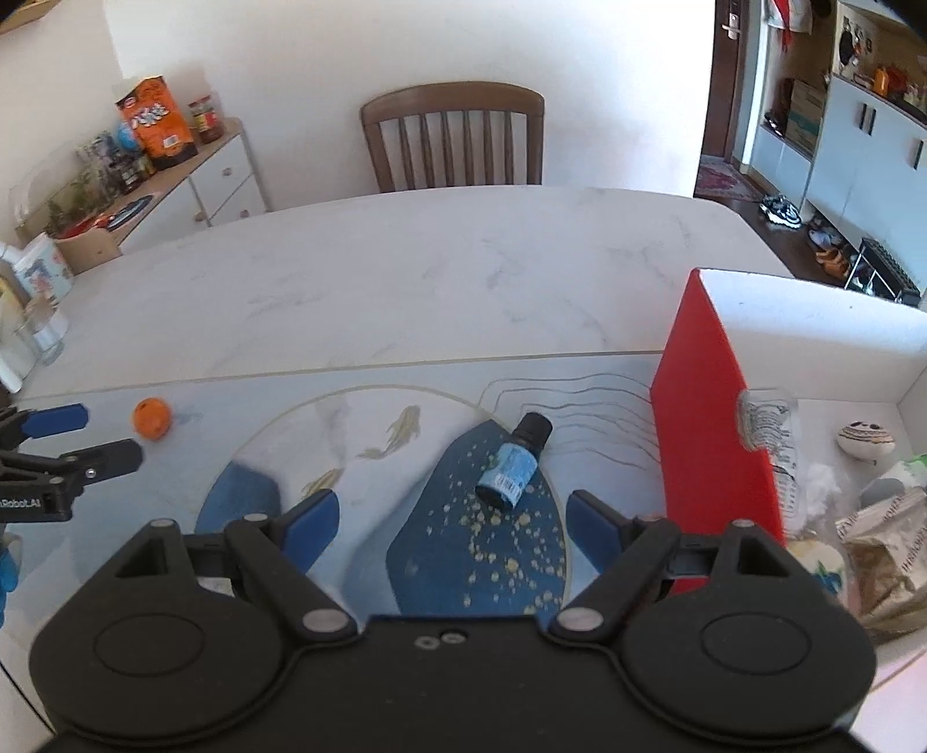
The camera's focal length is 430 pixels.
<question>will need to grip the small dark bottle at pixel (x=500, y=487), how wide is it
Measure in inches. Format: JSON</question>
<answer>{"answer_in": 1.0}</answer>
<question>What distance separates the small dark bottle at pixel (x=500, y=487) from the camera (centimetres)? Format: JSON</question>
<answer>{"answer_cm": 23.3}</answer>
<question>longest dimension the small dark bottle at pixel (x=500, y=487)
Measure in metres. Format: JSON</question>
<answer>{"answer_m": 0.063}</answer>
